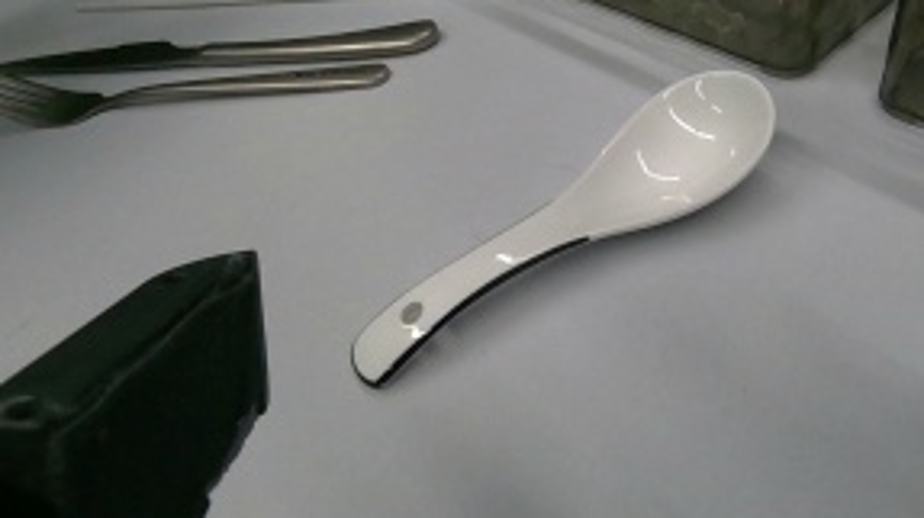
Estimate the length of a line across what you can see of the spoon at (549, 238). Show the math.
Real span ≈ 13.3 cm
Edges: (356, 367), (769, 92)
Span in the image = √((769 - 356)² + (367 - 92)²) = 496 px
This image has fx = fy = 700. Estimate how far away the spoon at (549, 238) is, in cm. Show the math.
Depth = focal length · real span / span in the image = 700 · 13.3 / 496 = 18.8 cm
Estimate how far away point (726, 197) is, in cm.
20.0
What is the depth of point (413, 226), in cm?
21.5
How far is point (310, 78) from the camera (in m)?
0.279
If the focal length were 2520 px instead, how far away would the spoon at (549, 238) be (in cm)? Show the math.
Depth = focal length · real span / span in the image = 2520 · 13.3 / 496 = 67.6 cm
